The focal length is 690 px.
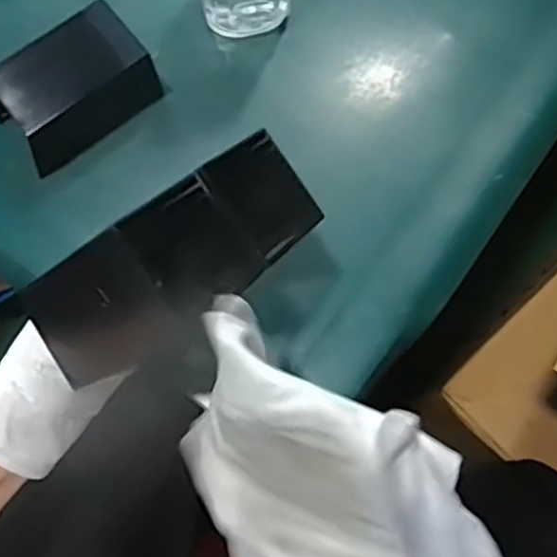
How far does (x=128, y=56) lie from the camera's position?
434mm

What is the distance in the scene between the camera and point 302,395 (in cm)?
28.0

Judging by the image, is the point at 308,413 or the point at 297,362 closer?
the point at 308,413

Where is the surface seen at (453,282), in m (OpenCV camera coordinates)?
(0.119, 0.002, 0.473)

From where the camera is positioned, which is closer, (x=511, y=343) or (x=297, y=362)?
(x=297, y=362)

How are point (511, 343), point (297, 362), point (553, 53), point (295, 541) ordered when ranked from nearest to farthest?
point (295, 541) < point (297, 362) < point (553, 53) < point (511, 343)

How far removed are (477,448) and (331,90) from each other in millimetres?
479

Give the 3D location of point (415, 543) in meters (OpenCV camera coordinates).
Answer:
(0.052, 0.099, 0.269)

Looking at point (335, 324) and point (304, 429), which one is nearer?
point (304, 429)

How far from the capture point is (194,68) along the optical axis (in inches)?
19.32

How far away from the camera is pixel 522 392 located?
83.6 cm

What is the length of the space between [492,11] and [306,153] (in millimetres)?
192

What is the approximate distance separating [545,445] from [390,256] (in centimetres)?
49.5

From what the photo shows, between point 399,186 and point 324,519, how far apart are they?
0.834ft

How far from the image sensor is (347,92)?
50.5cm

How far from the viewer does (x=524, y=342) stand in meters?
0.835

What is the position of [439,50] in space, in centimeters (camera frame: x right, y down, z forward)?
(12.4, -17.5, 51.7)

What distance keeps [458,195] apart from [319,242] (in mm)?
107

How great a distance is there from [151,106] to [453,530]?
347 millimetres

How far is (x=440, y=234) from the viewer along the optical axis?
475mm

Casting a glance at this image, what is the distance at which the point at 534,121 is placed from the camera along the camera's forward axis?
0.495 m

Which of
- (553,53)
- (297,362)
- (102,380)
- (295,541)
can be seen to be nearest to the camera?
(295,541)

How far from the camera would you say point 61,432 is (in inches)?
15.23
